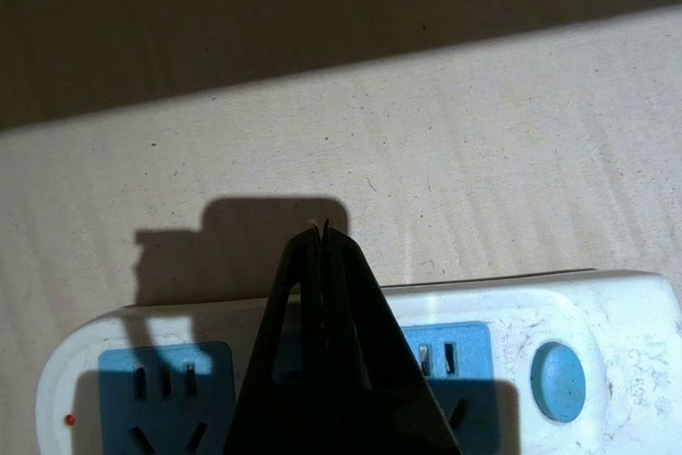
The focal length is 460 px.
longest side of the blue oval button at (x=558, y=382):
20 mm
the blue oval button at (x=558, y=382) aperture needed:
14 mm
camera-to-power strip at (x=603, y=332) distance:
121 mm
